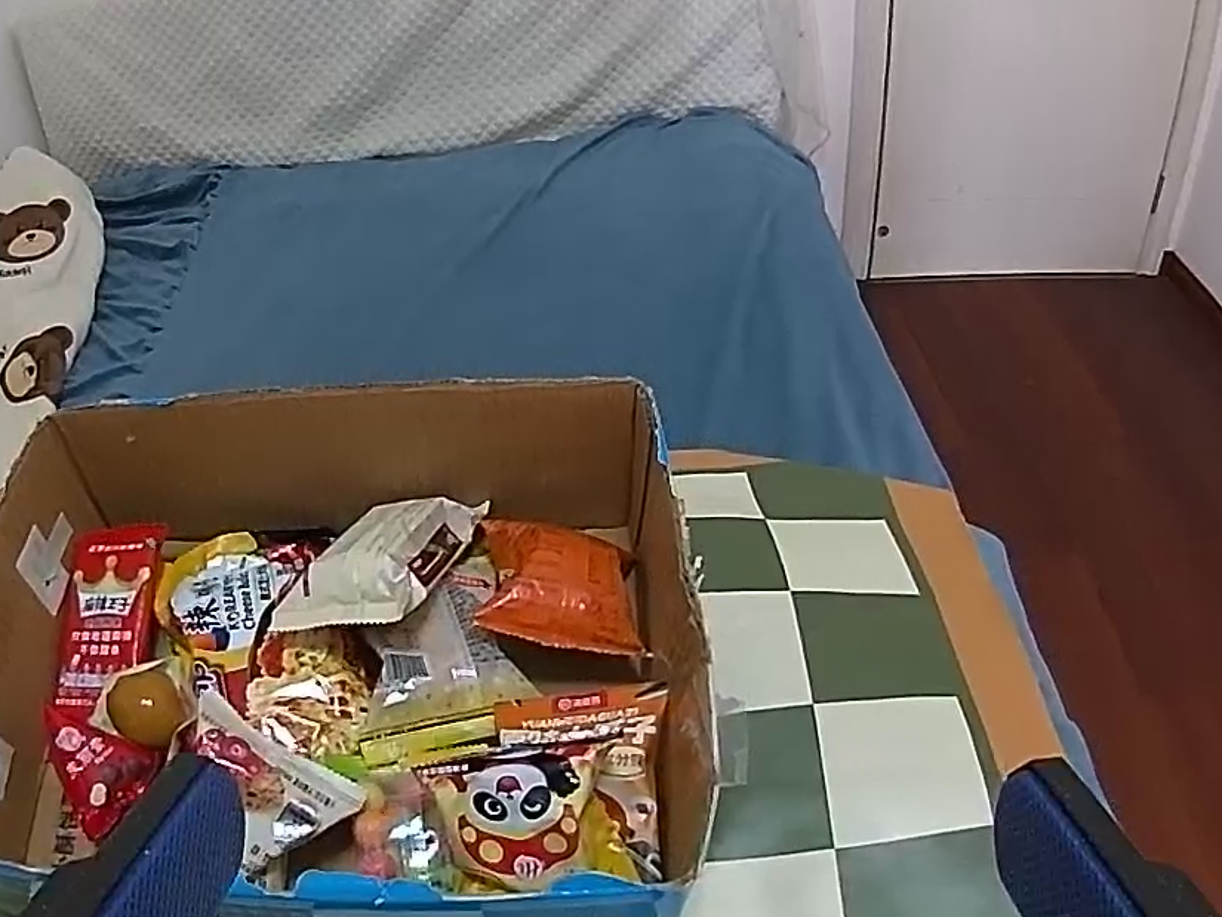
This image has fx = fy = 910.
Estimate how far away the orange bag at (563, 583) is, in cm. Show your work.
True size ≈ 6.3 cm
Endpoints: (555, 647), (571, 529)
Size in pixels = √((571 − 555)² + (647 − 529)²) = 119 px
Distance from the camera = focal length × true size / size in pixels = 910 × 6.3 / 119 = 48.2 cm
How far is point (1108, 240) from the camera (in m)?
2.133
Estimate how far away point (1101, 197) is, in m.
2.034
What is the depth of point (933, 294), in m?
2.077
